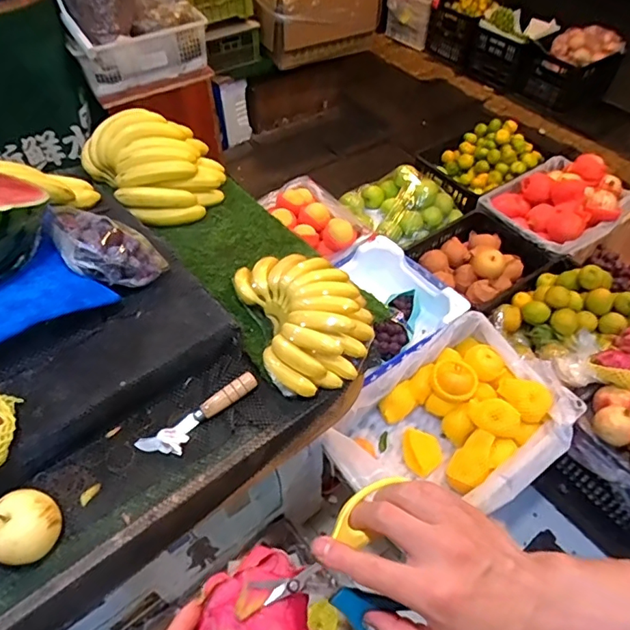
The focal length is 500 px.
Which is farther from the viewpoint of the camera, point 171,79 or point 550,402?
point 171,79

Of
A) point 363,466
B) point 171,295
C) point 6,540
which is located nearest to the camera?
point 6,540

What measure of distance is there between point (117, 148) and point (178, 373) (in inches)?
20.79

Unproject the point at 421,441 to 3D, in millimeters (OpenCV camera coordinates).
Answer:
(250, 298, 1184)

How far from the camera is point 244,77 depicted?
2.469 meters

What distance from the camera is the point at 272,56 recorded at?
96.98 inches

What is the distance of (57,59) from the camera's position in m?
1.785

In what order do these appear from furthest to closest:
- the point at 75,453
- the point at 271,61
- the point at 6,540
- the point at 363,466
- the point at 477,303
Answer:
the point at 271,61 > the point at 477,303 > the point at 363,466 > the point at 75,453 > the point at 6,540

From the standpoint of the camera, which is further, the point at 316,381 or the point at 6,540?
the point at 316,381

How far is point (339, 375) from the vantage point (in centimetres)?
72.9

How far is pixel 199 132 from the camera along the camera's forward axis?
2.159 meters

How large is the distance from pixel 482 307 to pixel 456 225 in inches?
15.69

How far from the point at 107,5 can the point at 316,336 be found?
5.560 ft

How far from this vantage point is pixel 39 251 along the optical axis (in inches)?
28.40

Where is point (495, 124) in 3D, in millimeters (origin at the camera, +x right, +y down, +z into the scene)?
(750, -793, 2096)

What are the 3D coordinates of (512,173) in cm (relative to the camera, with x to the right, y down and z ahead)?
(77.8, -55.9, 198.4)

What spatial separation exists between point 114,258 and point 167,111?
62.04 inches

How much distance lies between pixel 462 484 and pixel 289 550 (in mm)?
435

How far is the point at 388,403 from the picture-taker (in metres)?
1.207

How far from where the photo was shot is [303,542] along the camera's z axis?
120.5cm

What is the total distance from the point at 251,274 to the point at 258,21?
200.1 cm

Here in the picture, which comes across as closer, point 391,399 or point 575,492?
point 391,399

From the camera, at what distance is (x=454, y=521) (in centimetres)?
33.7
